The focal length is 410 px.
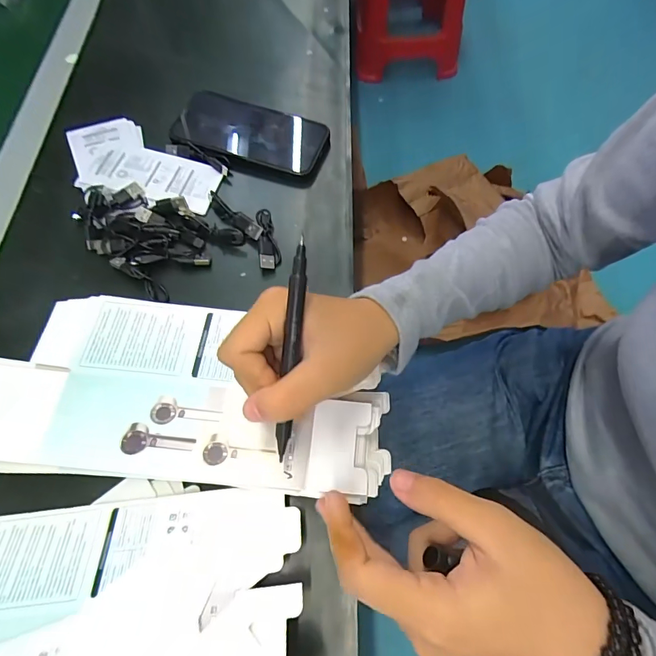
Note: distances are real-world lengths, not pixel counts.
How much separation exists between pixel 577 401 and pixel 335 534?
287mm

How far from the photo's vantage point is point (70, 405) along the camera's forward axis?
267 mm

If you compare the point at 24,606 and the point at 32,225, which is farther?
the point at 32,225

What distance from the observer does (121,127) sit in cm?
42.5

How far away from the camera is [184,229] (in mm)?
370

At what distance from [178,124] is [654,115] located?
1.270ft

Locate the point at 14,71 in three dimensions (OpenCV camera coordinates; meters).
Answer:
(-0.496, -0.405, 0.668)

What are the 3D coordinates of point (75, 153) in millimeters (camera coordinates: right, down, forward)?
(-245, -169, 408)

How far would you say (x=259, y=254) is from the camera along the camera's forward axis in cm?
35.5

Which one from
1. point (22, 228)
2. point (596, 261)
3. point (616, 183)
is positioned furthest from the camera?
point (22, 228)

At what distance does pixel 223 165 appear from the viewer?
15.75 inches

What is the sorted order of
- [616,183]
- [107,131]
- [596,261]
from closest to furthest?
[616,183] < [596,261] < [107,131]

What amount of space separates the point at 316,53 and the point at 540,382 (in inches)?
17.47

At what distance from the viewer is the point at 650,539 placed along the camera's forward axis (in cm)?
30.2

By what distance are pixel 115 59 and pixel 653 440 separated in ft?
2.063

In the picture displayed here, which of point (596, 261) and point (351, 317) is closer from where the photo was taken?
point (351, 317)

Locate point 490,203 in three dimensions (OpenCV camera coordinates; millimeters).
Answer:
(487, -374, 1230)

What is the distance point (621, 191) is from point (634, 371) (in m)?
0.113

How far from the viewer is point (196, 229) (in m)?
0.368

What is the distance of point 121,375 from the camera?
0.908 feet

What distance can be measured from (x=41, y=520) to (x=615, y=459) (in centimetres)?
41.3

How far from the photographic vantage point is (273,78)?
1.553 feet
